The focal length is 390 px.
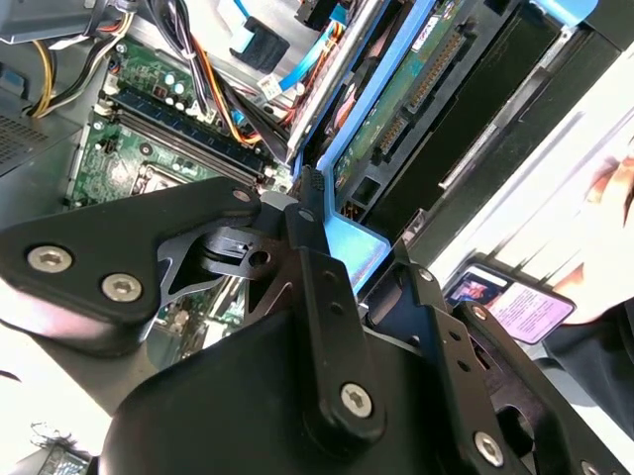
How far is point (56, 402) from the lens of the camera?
6.2 centimetres

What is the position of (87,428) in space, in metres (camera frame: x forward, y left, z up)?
(0.061, 0.036, -0.030)

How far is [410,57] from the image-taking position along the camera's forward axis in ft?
0.45

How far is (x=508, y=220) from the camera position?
414 millimetres

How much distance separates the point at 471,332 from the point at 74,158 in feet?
1.26

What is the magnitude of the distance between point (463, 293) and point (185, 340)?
12.39 inches

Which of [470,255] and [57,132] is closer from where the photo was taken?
[57,132]

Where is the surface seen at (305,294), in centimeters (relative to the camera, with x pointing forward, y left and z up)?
(8.0, 0.2, -1.2)

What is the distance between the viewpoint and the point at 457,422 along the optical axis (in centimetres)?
7.0

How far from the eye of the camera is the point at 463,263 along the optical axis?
0.44m

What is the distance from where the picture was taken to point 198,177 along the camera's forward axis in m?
0.37

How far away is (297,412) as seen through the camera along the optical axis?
0.209 ft

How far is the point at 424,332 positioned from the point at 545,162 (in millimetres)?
358

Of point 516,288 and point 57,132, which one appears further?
point 516,288

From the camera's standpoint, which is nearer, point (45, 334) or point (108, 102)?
point (45, 334)

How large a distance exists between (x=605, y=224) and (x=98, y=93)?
1.594 feet

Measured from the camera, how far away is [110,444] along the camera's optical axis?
51 millimetres
